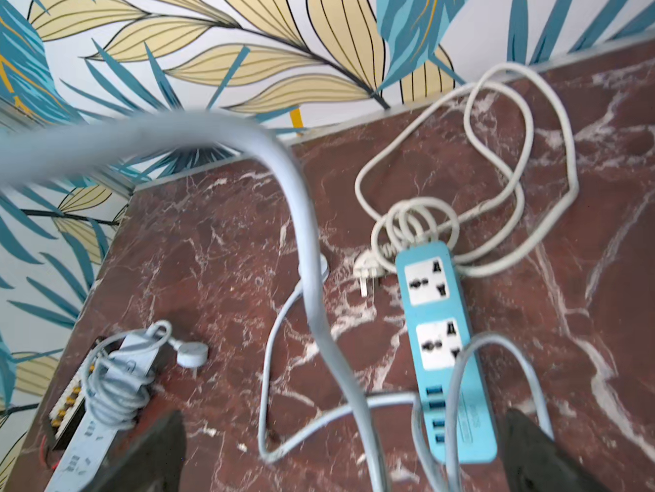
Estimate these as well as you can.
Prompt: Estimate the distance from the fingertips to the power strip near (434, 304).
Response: 20 cm

